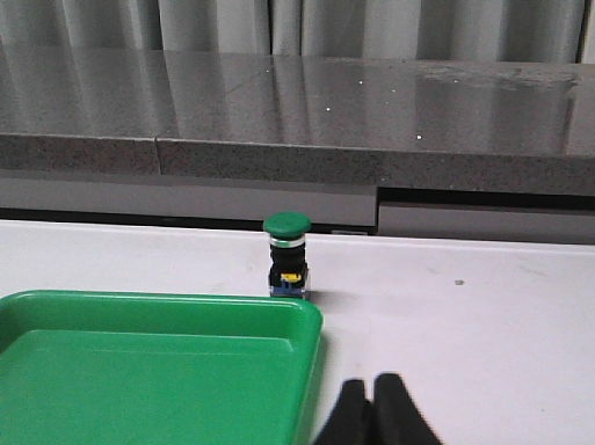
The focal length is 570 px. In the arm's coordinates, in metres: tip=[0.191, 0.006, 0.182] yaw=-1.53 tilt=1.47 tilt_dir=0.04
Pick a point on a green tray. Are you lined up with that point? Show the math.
Green tray: at (139, 394)
Going straight down, the gripper lands: below the image
Offset right in the image ≈ -0.157 m
Offset up in the image ≈ 0.217 m
Image right, in the arm's axes = (cos(yaw), sin(yaw)) = (cos(-1.53), sin(-1.53)) = (0.041, -0.999)
Image up, in the arm's axes = (-sin(yaw), cos(yaw)) = (0.999, 0.041)
Move = offset right × image right + offset up × image up = -0.157 × (0.041, -0.999) + 0.217 × (0.999, 0.041) = (0.210, 0.166) m
Goal = tip + move = (0.191, 0.006) + (0.210, 0.166) = (0.401, 0.172) m
Length of the move = √(0.210² + 0.166²) = 0.268 m
Lined up (within 0.02 m)? 0.268 ≥ 0.02, so no
